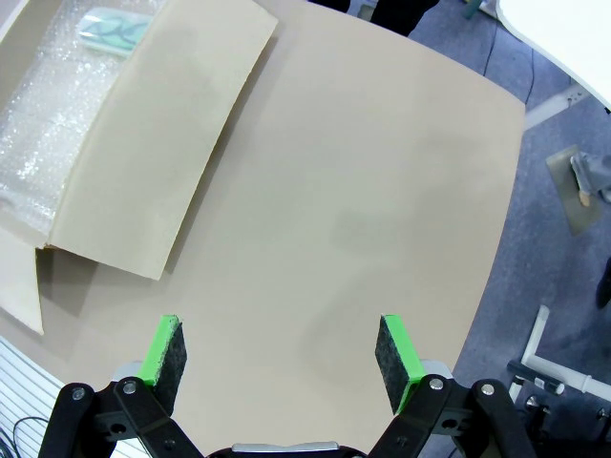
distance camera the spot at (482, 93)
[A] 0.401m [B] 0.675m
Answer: A
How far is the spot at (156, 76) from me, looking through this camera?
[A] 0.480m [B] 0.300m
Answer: B
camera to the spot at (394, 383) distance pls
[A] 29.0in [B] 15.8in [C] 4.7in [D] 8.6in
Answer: C
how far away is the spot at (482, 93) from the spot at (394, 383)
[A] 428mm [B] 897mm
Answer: A
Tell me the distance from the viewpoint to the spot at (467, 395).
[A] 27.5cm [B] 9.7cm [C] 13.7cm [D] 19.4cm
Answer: B
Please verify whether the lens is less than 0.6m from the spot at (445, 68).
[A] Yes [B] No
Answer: A
